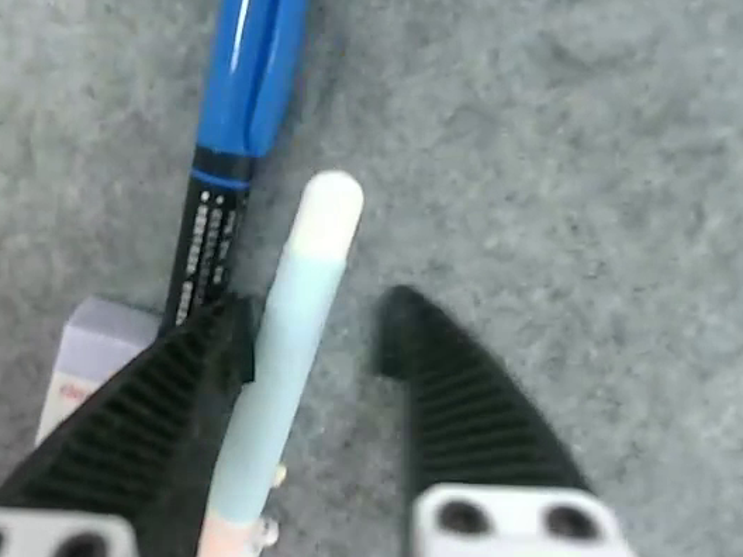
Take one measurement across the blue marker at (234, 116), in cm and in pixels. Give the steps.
True size ~ 1.3 cm
Edges: (202, 111), (280, 125)
Size in pixels = sqrt((280 - 202)**2 + (125 - 111)**2) = 79 px
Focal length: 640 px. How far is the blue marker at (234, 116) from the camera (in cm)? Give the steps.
Distance = focal length * true size / size in pixels = 640 * 1.3 / 79 = 10.5 cm
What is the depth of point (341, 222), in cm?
11.5
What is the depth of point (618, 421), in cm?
12.9
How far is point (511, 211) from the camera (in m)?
0.117
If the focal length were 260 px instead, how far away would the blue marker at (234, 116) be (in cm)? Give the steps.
Distance = focal length * true size / size in pixels = 260 * 1.3 / 79 = 4.3 cm
